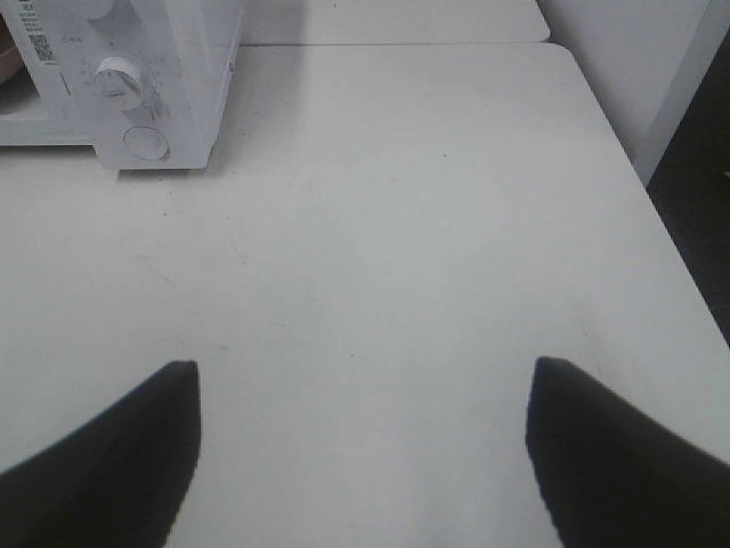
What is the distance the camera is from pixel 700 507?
67 mm

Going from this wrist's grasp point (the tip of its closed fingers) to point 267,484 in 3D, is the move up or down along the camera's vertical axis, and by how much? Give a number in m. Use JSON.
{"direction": "down", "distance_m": 0.109}

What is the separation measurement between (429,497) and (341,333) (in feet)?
0.419

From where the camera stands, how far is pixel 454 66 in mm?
664

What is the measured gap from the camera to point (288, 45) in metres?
0.694

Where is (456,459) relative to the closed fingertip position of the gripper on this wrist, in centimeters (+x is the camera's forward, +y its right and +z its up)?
(23.4, 5.7, -9.7)

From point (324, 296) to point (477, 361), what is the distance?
12.5 cm

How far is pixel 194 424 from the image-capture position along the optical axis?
0.374ft

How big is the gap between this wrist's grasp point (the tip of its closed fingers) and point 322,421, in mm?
265

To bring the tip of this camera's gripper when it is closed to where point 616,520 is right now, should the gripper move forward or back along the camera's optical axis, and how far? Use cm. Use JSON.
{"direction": "back", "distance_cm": 3.4}

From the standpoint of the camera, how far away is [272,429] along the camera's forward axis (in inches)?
14.51

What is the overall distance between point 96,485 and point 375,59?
0.651m

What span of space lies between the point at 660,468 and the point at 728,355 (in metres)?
0.398

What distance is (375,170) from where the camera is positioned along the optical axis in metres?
0.541

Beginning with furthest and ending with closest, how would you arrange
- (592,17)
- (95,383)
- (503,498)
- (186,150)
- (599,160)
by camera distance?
(592,17) > (599,160) > (186,150) > (95,383) > (503,498)

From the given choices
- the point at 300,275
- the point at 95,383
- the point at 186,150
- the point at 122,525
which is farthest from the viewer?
the point at 186,150

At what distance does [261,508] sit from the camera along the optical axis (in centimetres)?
33.6

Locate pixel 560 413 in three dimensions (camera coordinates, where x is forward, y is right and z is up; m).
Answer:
(0.105, 0.036, -0.030)

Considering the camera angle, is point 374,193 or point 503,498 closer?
point 503,498

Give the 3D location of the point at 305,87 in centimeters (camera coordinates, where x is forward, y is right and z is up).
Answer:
(63.4, -6.6, 18.2)

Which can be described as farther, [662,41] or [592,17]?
[592,17]

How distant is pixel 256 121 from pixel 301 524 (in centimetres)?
39.8

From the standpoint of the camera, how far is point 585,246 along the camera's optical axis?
477 millimetres

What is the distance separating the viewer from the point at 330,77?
64.8 centimetres

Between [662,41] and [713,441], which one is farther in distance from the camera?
[662,41]

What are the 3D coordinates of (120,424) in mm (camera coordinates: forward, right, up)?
(89, -38, -27)

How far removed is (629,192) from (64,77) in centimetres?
48.5
